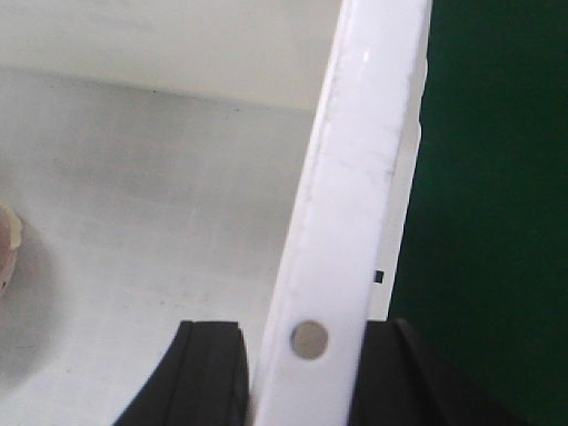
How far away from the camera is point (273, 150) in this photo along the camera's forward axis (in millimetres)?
338

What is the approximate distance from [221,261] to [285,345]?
24.8 cm

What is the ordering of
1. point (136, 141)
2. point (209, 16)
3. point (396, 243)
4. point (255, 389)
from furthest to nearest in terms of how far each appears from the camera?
point (136, 141) > point (396, 243) > point (209, 16) > point (255, 389)

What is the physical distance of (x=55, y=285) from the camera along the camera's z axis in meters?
0.345

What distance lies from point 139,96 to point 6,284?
0.143 m

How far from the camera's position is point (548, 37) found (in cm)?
38.9

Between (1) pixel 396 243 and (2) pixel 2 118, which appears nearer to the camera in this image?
(1) pixel 396 243

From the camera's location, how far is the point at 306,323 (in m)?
0.086

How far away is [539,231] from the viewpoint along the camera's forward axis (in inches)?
14.10

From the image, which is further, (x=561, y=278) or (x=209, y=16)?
(x=561, y=278)

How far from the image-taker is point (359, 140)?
93 mm

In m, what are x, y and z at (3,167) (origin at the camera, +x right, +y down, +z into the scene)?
(-0.185, -0.030, 0.369)

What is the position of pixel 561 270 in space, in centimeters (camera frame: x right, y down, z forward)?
(17.8, 3.7, 35.1)

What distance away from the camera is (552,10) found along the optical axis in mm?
393

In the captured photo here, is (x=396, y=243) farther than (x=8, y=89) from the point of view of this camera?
No

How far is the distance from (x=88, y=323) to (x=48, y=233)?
65 millimetres

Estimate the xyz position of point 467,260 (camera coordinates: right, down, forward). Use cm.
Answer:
(12.0, 3.1, 35.8)

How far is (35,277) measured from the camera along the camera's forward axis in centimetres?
34.7

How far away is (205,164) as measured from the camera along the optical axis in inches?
13.59

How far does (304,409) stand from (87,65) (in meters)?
0.314

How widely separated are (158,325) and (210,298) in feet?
0.115

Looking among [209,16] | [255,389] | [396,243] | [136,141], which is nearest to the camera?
[255,389]

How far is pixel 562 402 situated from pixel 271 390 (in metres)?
0.313
